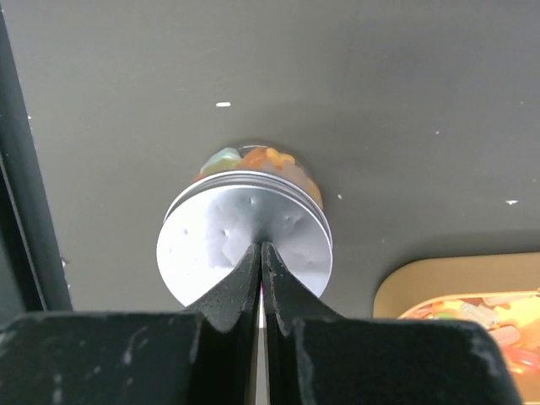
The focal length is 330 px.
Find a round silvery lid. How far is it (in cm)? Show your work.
Pixel: (237, 210)
Edge pixels: (158, 242), (329, 230)
Apparent size = √((329 − 158)² + (242 − 230)²) = 171 px
Physical size ≈ 7.7 cm
Distance from the camera = focal length × physical size ÷ apparent size = 330 × 7.7 ÷ 171 = 14.9 cm
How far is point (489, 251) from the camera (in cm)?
22.0
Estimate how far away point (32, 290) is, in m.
0.269
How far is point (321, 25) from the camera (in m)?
0.166
